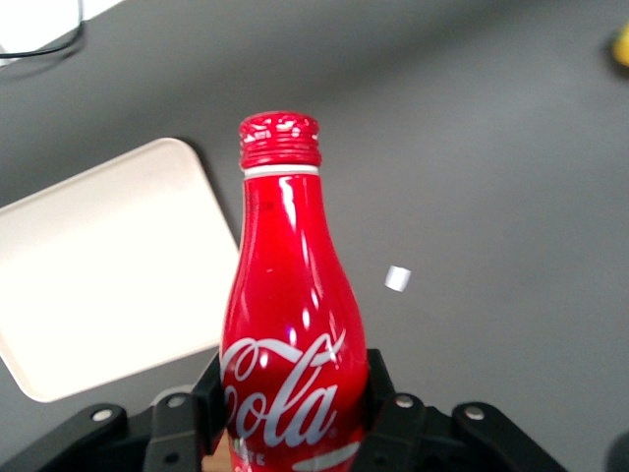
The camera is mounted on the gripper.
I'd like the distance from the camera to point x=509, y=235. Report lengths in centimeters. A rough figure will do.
46
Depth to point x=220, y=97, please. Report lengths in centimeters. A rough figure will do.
45
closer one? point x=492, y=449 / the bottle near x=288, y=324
point x=492, y=449
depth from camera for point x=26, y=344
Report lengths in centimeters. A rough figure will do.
52
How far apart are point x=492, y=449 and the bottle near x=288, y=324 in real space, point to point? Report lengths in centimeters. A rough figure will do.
6
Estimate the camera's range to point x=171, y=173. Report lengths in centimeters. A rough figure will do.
46
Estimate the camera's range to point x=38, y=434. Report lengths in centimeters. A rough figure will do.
55
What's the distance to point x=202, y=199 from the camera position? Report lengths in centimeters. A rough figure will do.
47
